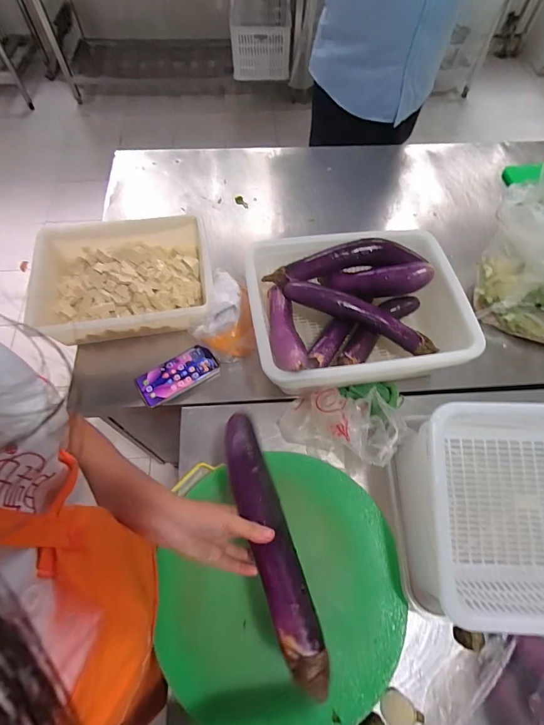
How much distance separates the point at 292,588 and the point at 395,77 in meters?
1.285

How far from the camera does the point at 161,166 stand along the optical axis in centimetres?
109.0

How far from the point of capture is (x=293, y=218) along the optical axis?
0.978 metres

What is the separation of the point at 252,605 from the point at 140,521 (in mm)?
248

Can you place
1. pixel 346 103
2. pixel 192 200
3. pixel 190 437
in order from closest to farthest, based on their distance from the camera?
pixel 190 437 < pixel 192 200 < pixel 346 103

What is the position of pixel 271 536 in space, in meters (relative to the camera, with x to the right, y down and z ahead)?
(-0.001, 0.208, 0.435)

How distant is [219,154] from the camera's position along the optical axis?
1.091 m

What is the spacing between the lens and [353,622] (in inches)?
20.89

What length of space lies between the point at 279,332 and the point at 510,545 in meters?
0.471

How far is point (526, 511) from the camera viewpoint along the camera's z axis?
54.1 cm

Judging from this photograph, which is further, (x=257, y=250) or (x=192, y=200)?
(x=192, y=200)

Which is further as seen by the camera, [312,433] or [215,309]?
[215,309]

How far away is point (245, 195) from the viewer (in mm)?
1027

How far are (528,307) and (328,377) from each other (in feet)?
1.566

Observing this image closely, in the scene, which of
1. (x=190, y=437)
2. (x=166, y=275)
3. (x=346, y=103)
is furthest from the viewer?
(x=346, y=103)

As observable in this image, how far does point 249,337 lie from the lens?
2.422ft

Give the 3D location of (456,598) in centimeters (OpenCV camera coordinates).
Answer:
(23.8, 30.5, 47.2)

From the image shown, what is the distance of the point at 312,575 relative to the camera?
54.7 centimetres

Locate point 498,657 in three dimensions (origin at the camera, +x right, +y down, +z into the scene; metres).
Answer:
(0.317, 0.414, 0.512)

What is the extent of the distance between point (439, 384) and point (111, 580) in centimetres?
65.8

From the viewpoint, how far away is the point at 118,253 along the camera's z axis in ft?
2.671

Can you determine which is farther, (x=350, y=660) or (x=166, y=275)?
(x=166, y=275)

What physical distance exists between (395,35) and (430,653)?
137.1 centimetres
